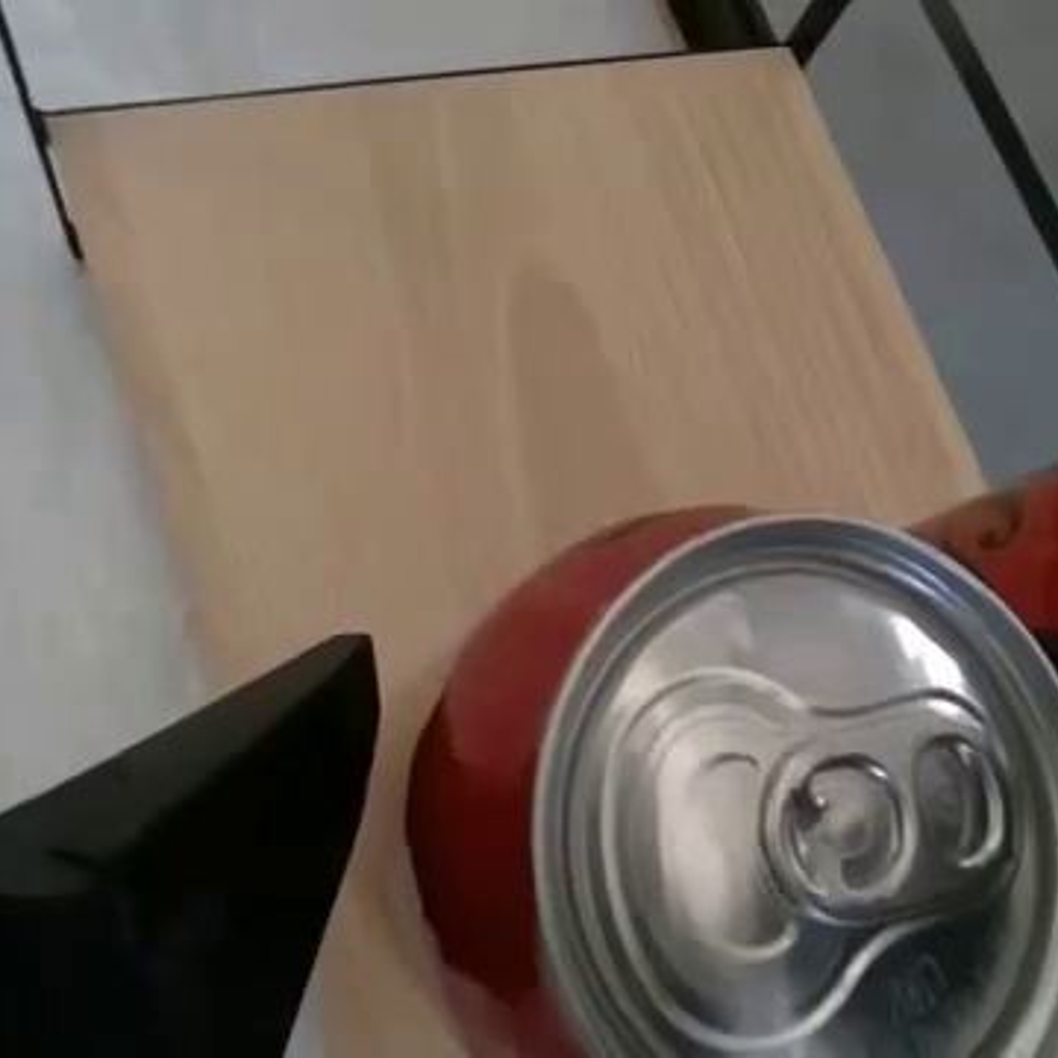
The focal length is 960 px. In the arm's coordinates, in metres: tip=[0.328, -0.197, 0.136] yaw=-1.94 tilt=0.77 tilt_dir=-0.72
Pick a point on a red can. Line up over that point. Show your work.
Red can: at (768, 780)
Going straight down, the gripper lands at: (693, 685)
Offset right in the image ≈ -0.004 m
Offset up in the image ≈ -0.014 m
Image right, in the arm's axes = (cos(yaw), sin(yaw)) = (cos(-1.94), sin(-1.94)) = (-0.361, -0.933)
Image up, in the arm's axes = (-sin(yaw), cos(yaw)) = (0.933, -0.361)
Move = offset right · image right + offset up · image up = -0.004 · (-0.361, -0.933) + (-0.014) · (0.933, -0.361) = (-0.012, 0.009) m
Target = tip + move = (0.328, -0.197) + (-0.012, 0.009) = (0.316, -0.188) m
Distance to move = √((-0.012)² + 0.009²) = 0.015 m
Already lined up (within 0.02 m)? 0.015 < 0.02, so yes
